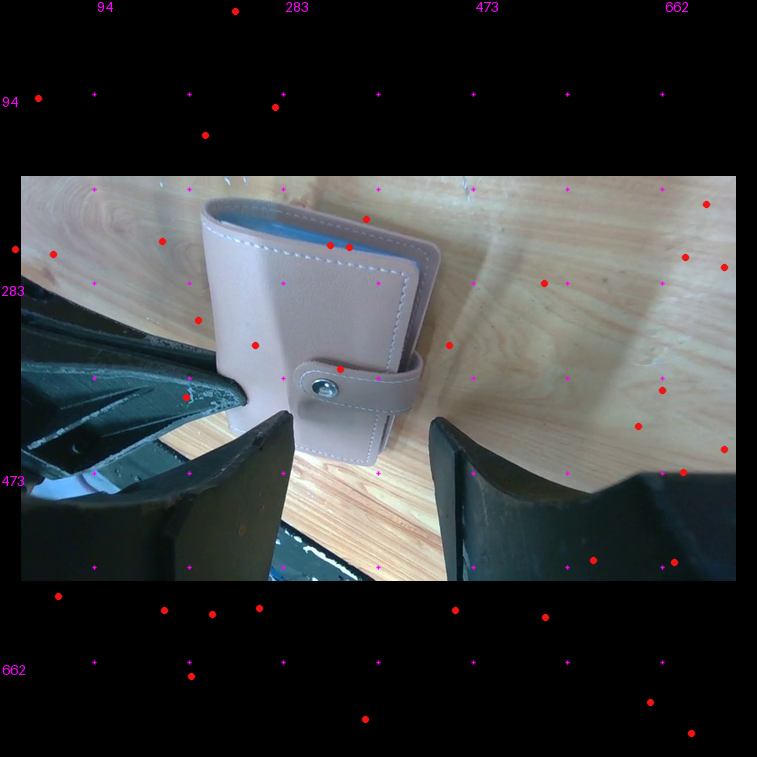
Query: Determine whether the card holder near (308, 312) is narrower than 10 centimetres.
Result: Yes
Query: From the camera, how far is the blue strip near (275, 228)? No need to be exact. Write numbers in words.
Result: Twelve centimetres
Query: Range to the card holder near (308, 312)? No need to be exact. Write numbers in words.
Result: Twelve centimetres
